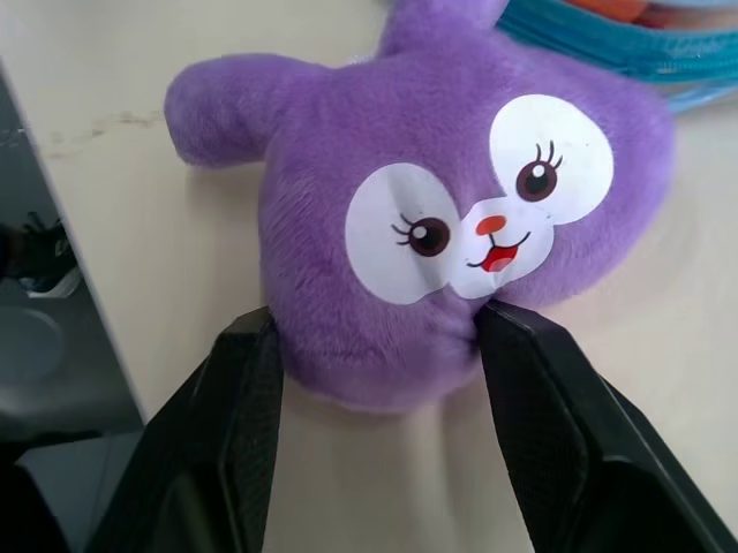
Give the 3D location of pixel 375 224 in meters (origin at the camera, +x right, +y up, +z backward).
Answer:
(0.003, 0.010, -0.089)

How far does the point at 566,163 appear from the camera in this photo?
0.09 meters

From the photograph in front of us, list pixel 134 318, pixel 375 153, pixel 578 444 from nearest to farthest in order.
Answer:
pixel 578 444, pixel 375 153, pixel 134 318

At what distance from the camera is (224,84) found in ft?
0.32

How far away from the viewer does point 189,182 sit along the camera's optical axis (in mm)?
140

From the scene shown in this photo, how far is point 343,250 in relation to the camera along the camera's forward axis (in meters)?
0.09

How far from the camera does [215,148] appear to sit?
10.4 cm

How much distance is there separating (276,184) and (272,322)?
28mm

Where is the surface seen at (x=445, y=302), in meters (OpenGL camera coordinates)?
(0.017, -0.006, -0.093)

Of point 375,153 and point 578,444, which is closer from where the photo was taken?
point 578,444

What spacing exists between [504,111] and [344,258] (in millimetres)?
43

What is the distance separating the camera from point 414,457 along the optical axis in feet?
0.33

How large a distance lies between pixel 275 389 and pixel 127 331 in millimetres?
60

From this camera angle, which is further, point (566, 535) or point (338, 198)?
point (338, 198)

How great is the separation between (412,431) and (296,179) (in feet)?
0.20

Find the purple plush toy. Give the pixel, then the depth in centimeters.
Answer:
(428, 207), 8.9 centimeters

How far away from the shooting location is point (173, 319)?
0.399 feet

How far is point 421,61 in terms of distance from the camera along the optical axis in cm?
9.5
